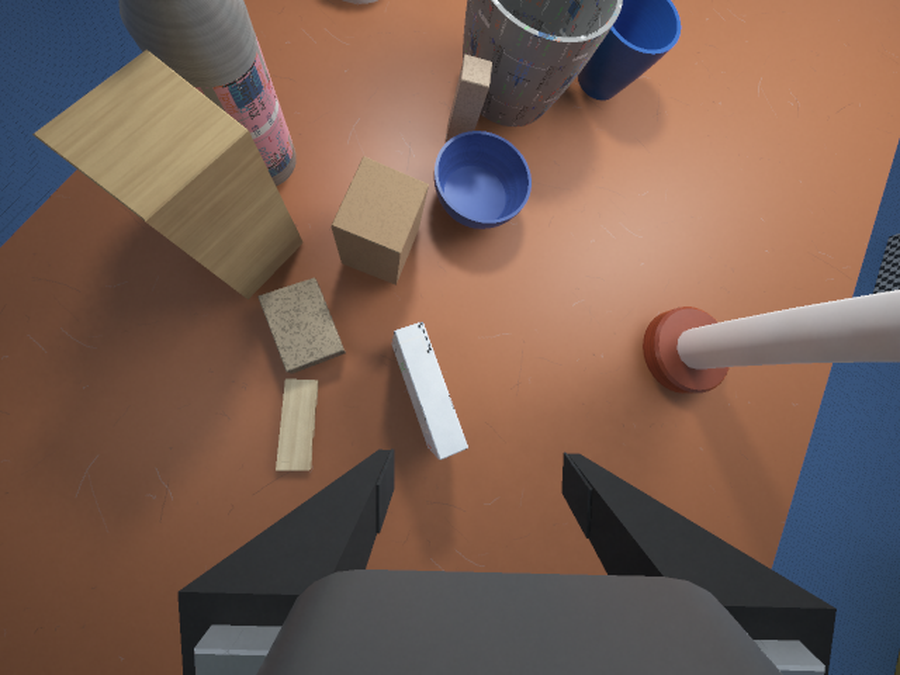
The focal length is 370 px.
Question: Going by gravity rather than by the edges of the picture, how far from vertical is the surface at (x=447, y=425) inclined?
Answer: Around 90 deg.

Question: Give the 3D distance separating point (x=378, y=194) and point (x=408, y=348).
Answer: Around 11.9 centimetres.

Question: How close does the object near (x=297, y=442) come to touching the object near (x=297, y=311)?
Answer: Around 0.5 centimetres.

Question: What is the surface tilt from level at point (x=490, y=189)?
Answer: Around 0 deg.

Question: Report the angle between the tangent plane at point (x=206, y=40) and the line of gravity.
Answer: Around 28 deg.

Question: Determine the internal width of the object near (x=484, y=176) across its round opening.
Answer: Around 8.7 centimetres.

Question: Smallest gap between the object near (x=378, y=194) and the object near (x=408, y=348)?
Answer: Around 5.2 centimetres.

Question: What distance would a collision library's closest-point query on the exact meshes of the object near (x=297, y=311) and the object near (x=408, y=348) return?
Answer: Around 4.2 centimetres.

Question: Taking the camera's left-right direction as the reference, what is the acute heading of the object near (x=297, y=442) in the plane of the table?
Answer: Around 88 deg.

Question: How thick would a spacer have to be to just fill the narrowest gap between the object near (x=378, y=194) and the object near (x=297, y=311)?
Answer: Around 2.9 centimetres.

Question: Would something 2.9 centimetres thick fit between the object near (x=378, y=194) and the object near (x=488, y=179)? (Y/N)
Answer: N.

